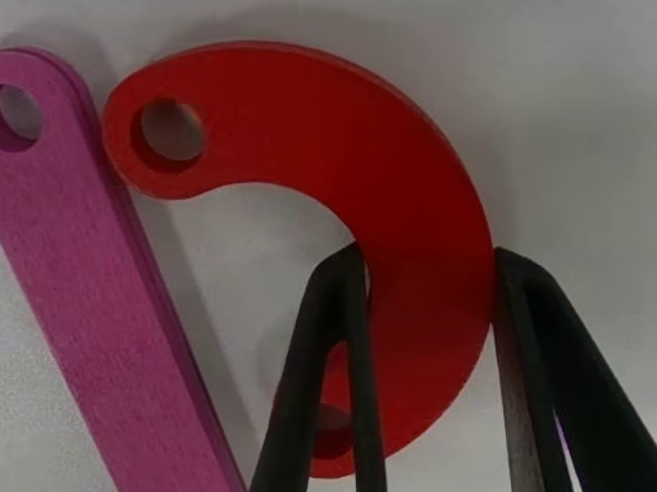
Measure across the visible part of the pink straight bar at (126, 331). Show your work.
Real size ≈ 2.0 cm
Edges: (57, 364), (173, 309)
Size in pixels = √((173 - 57)² + (364 - 309)²) = 128 px
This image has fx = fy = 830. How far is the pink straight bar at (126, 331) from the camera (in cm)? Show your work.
Distance = focal length · real size / size in pixels = 830 · 2.0 / 128 = 13.0 cm
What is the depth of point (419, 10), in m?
0.114
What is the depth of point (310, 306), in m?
0.108
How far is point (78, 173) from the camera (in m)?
0.117
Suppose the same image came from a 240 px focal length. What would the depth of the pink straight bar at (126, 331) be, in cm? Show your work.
Distance = focal length · real size / size in pixels = 240 · 2.0 / 128 = 3.8 cm
